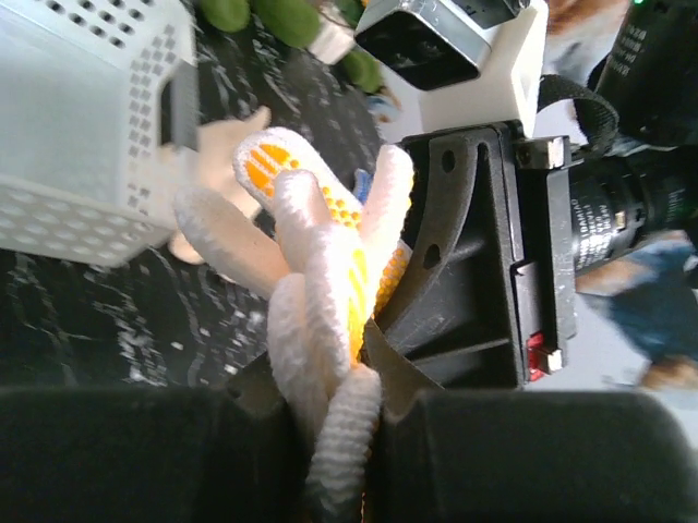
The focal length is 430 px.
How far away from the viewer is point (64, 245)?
0.26 metres

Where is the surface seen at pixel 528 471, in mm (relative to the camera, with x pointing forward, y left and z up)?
(30, -13, -15)

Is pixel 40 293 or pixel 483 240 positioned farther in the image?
pixel 40 293

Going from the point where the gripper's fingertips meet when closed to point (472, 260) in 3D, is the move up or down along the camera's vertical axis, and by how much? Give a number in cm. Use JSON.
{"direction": "up", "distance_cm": 2.0}

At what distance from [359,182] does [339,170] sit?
0.118 ft

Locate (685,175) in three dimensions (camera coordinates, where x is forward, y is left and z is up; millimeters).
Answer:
(186, -152, 39)

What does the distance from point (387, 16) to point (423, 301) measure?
0.10 meters

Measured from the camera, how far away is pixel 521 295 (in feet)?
0.50

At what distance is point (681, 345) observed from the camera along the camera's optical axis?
24.97 inches

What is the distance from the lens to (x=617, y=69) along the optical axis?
0.549ft

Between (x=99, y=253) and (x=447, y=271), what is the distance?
8.96 inches

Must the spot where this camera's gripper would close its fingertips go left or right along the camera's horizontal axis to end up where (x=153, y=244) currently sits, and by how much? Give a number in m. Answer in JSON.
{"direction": "left", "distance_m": 0.117}

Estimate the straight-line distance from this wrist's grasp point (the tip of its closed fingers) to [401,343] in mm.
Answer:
26

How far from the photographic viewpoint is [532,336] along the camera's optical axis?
16.1cm

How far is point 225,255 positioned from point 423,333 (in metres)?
0.08

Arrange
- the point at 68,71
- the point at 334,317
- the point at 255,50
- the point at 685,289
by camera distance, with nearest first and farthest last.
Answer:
the point at 334,317
the point at 68,71
the point at 255,50
the point at 685,289

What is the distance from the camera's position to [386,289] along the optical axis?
0.15 meters

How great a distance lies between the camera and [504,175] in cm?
14.1

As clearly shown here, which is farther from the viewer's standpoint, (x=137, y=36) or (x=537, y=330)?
(x=137, y=36)

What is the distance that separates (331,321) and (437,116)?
0.429 feet

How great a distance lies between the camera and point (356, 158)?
2.141 feet

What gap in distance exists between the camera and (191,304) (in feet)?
1.10

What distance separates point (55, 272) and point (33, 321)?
34 mm

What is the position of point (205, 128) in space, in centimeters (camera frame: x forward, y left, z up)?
(40.4, 12.8, 13.1)

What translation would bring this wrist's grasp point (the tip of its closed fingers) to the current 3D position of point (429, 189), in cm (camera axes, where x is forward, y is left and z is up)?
(0.2, -3.2, 4.6)

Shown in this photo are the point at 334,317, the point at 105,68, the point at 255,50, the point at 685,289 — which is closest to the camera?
the point at 334,317
